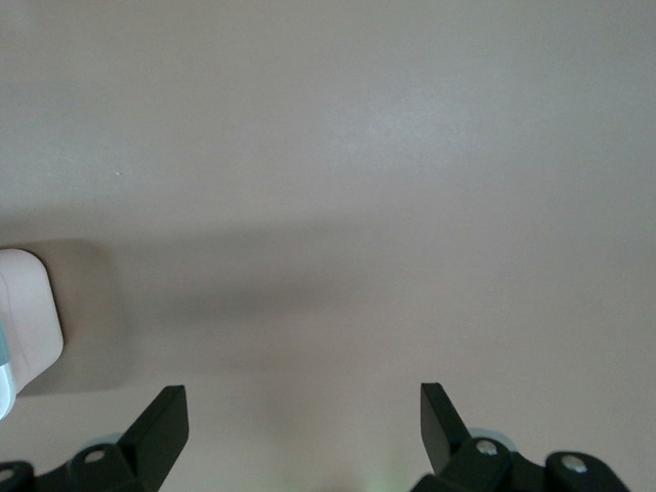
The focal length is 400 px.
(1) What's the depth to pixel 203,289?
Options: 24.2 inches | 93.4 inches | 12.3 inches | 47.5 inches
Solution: 24.2 inches
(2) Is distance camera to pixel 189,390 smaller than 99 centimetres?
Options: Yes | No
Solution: Yes
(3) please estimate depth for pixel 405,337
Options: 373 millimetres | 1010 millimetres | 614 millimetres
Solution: 614 millimetres
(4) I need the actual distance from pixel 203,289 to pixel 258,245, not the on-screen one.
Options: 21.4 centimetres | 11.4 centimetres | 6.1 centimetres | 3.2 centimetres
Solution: 11.4 centimetres
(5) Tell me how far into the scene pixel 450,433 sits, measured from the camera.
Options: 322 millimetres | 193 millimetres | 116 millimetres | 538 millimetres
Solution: 116 millimetres
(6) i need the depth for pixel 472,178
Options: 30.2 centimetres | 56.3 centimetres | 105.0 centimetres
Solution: 56.3 centimetres
